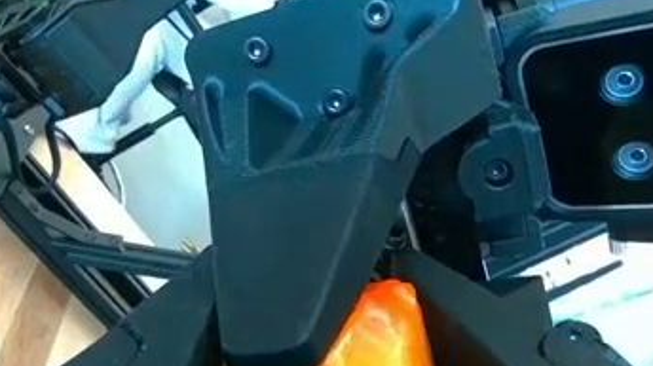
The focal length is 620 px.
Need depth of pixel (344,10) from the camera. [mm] 119 millimetres
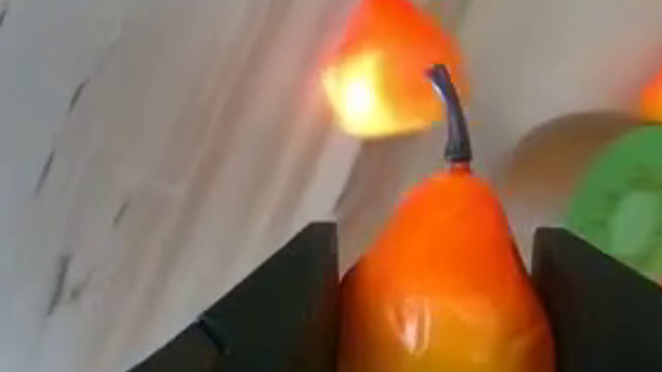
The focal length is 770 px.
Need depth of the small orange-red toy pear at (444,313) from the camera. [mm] 88 millimetres
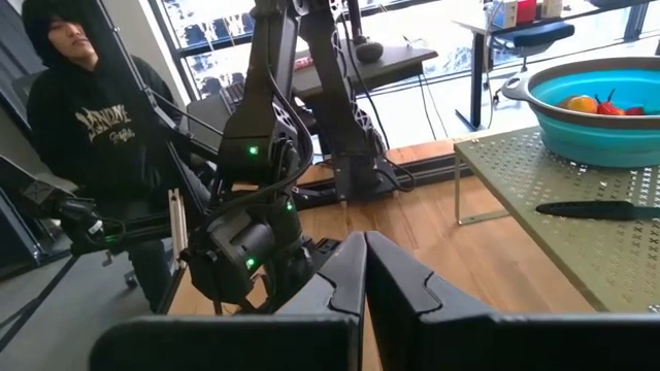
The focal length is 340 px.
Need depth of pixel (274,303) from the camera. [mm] 378 millimetres
